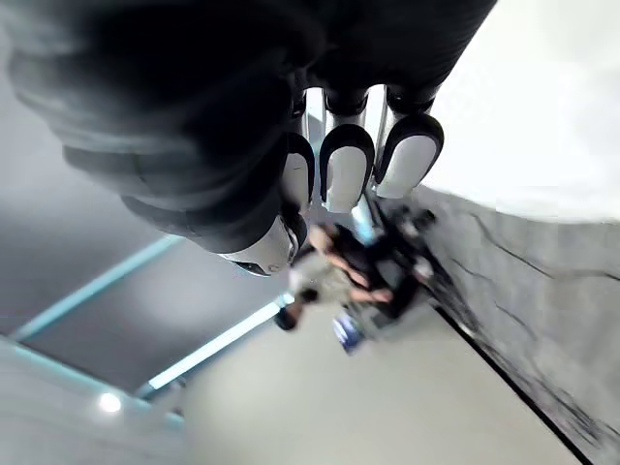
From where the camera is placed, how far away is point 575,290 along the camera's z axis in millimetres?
1036

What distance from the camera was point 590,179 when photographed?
217 mm

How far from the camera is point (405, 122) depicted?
10.7 cm

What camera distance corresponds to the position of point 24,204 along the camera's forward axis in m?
1.416

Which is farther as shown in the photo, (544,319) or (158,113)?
(544,319)

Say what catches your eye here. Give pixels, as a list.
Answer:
- blurred person (351, 265)

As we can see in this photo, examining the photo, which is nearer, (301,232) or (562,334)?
(301,232)

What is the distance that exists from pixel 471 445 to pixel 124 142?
240.0cm

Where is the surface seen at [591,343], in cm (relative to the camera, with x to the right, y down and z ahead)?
(111.3, 38.3, 110.9)

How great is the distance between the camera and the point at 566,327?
1.181 metres

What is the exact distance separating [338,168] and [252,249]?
0.046m

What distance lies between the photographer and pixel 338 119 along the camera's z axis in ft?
0.364

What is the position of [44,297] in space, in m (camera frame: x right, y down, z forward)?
(-1.487, 0.310, 1.669)

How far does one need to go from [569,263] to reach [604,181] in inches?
41.52

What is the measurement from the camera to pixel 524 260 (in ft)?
3.844

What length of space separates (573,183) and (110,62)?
1.009ft

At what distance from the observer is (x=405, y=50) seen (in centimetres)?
7.4

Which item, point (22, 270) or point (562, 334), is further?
point (22, 270)
